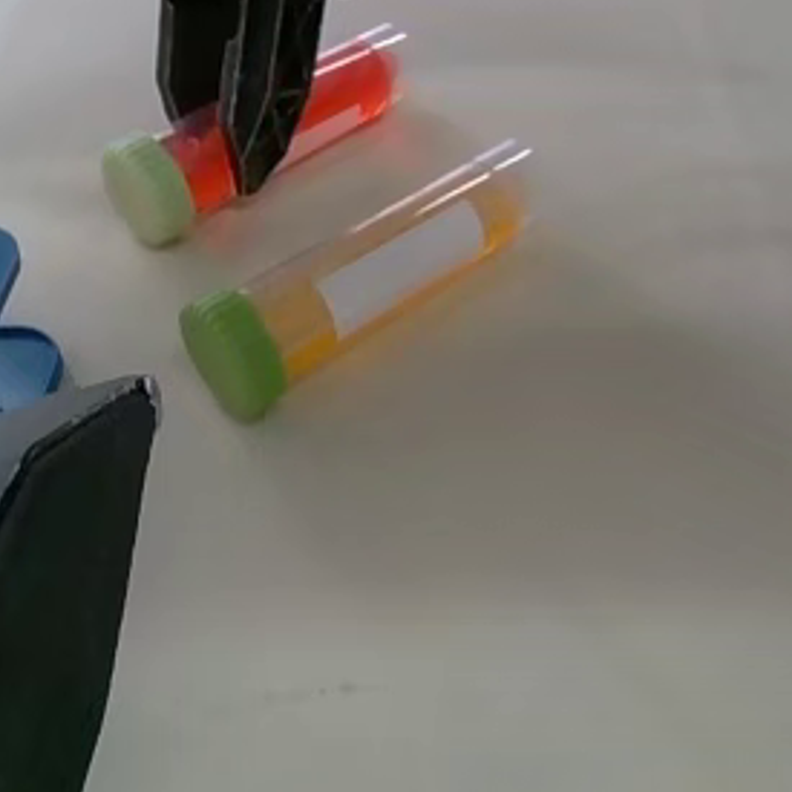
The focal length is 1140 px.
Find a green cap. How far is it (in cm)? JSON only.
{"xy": [228, 341], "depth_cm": 30.3}
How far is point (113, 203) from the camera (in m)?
0.371
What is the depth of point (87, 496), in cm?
8.5
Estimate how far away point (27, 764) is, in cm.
7.3
